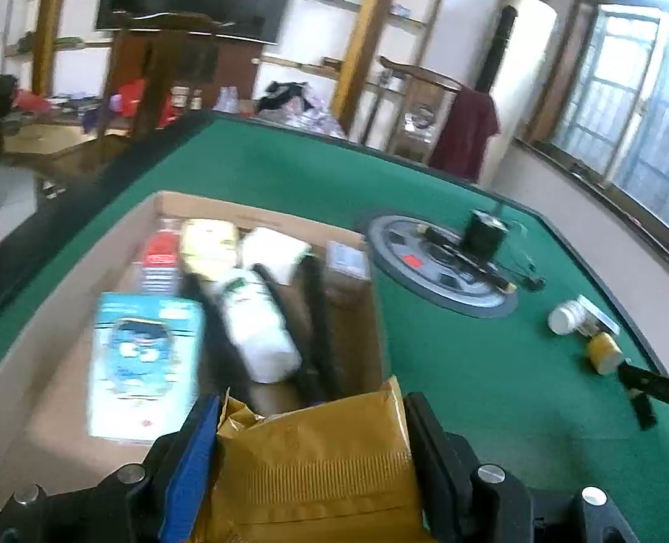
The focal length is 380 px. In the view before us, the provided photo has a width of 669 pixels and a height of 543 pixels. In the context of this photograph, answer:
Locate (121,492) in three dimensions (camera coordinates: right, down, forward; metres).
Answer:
(-0.045, 0.046, 0.059)

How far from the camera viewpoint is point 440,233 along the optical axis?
0.51 metres

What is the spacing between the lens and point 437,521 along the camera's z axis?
67 millimetres

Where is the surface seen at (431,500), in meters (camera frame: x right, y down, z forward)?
(0.024, 0.052, 0.073)

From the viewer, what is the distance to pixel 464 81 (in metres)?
1.99

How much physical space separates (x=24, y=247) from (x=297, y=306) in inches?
9.67

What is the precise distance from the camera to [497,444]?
23.1 centimetres

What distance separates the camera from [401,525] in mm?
74

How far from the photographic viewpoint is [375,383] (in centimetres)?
21.3

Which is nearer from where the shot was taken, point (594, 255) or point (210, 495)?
point (210, 495)

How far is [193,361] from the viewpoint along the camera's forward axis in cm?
17.0

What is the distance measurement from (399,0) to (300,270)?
2188mm

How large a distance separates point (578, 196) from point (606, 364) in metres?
1.47

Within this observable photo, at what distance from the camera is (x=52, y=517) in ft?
0.17

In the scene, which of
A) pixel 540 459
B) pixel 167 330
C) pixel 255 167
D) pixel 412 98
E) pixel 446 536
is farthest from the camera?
pixel 412 98

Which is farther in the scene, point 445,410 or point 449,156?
point 449,156

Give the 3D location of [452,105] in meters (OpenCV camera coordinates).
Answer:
(0.450, -0.630, 1.278)

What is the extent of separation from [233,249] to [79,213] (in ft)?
0.57

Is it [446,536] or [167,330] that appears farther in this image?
[167,330]

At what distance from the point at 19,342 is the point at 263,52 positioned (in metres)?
2.25

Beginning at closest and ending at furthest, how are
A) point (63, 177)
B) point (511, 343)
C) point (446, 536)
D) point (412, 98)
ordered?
1. point (446, 536)
2. point (511, 343)
3. point (63, 177)
4. point (412, 98)

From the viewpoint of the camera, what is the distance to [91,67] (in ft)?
6.03

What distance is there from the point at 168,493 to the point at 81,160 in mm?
1253
